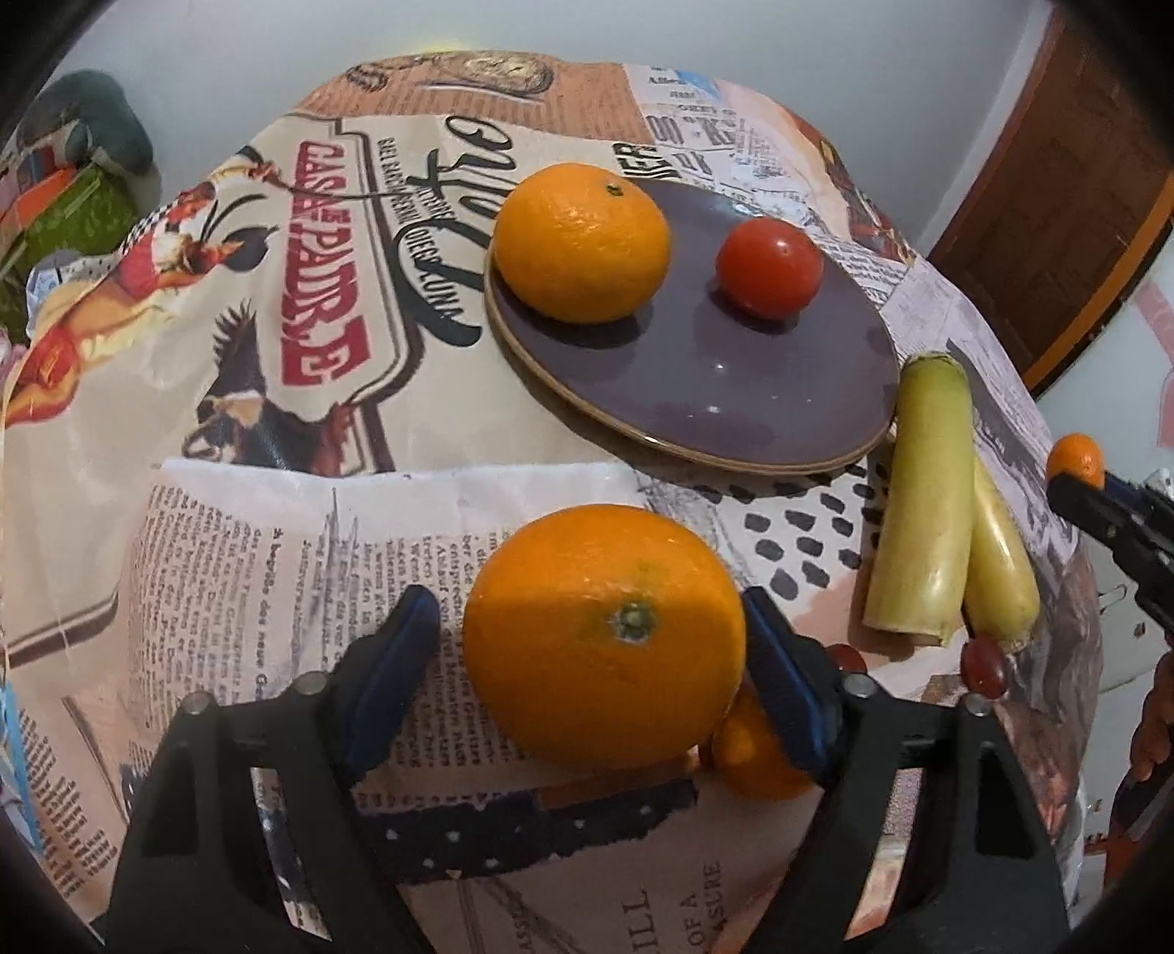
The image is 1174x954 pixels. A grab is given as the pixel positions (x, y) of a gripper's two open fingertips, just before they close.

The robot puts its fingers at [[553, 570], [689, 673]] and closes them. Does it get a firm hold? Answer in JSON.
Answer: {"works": false, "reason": "too_narrow"}

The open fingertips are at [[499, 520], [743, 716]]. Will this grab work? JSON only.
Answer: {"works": true}

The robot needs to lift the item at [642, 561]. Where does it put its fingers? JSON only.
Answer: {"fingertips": [[482, 529], [712, 768]]}

